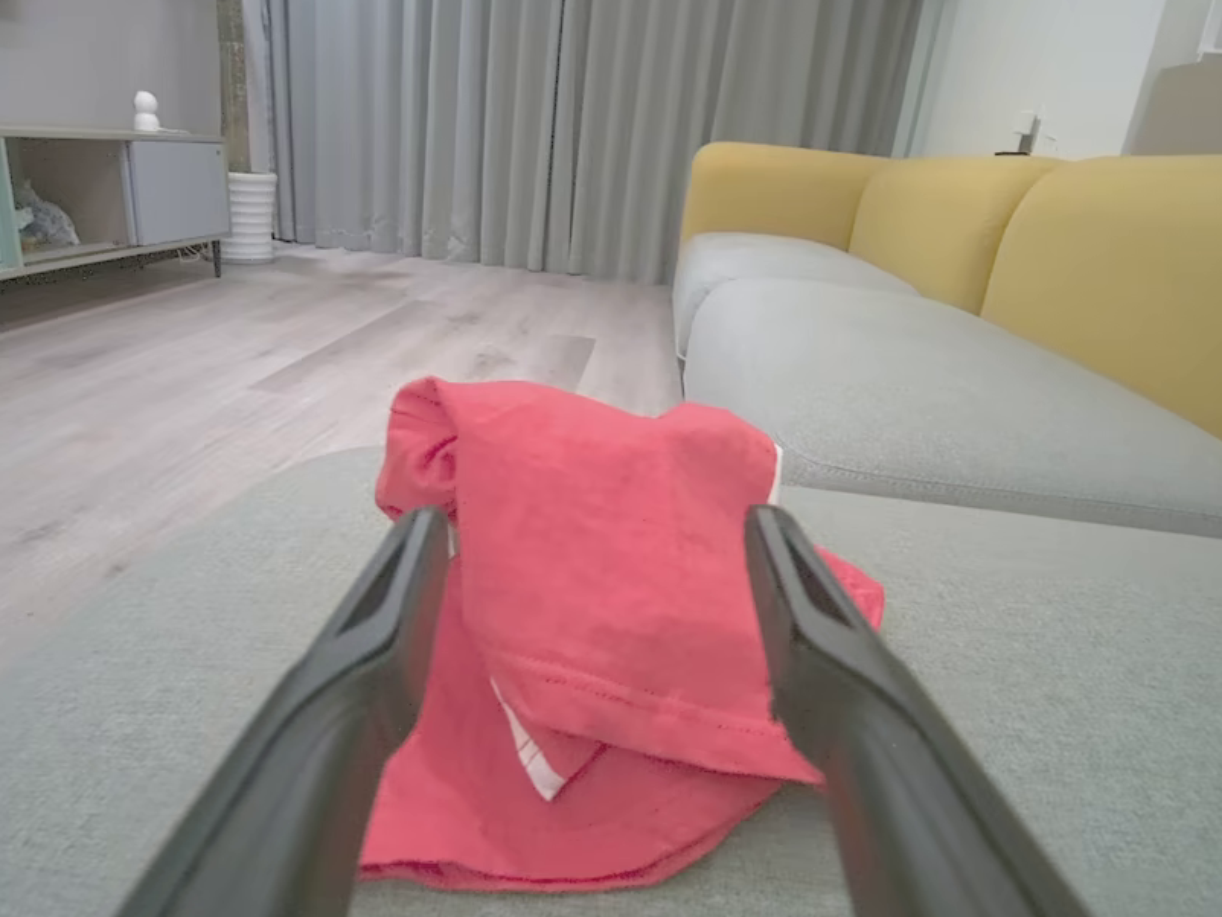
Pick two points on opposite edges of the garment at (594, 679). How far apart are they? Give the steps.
Actual size ≈ 15.3 cm
Opposite edges: (586, 888), (606, 408)
Size in pixels = √((606 - 586)² + (888 - 408)²) = 480 px
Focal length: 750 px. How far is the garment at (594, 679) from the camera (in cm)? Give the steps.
Distance from the camera = focal length · actual size / size in pixels = 750 · 15.3 / 480 = 23.9 cm
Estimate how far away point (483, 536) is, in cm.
22.3
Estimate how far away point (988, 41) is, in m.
2.45
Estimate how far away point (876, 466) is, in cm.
65.9
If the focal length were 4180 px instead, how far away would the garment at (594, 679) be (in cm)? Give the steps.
Distance from the camera = focal length · actual size / size in pixels = 4180 · 15.3 / 480 = 133.2 cm
